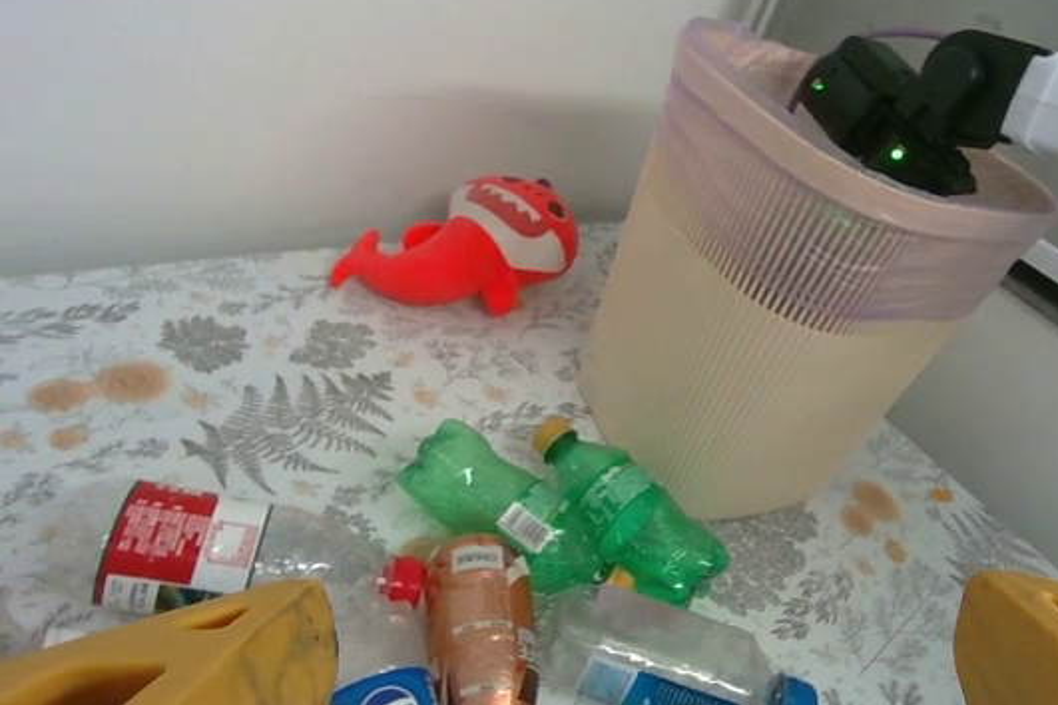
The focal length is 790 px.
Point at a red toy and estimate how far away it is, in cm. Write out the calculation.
Pixel: (507, 237)
Edge pixels: (389, 296), (567, 207)
Span in pixels = √((567 − 389)² + (296 − 207)²) = 199 px
True span ≈ 18.3 cm
Depth = focal length × true span ÷ span in pixels = 790 × 18.3 ÷ 199 = 72.6 cm
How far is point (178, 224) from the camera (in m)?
0.67
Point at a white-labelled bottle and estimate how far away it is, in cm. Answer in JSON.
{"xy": [634, 652], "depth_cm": 43.9}
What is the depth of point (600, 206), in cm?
101.9
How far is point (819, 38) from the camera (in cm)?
92.5
